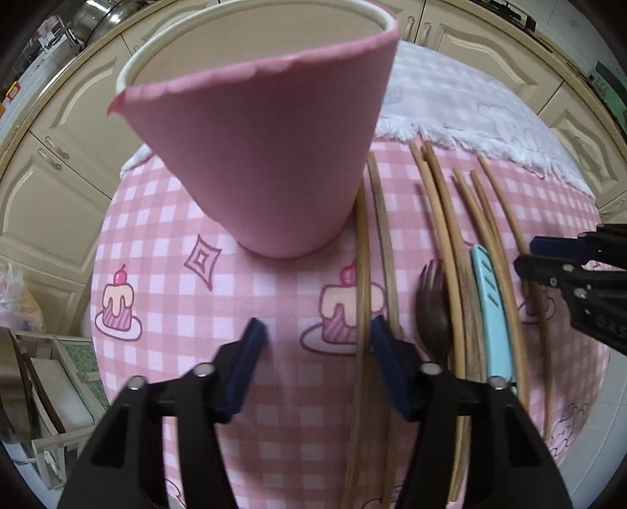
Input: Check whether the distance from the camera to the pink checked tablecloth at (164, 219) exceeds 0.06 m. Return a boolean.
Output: true
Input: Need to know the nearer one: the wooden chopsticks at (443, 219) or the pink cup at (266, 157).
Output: The pink cup is closest.
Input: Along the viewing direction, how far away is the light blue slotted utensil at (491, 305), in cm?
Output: Roughly 11.6 cm from the viewpoint.
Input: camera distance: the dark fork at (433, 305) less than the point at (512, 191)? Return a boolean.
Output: true
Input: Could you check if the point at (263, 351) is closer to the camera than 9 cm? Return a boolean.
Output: false
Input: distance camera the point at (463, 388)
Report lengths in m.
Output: About 0.066 m.
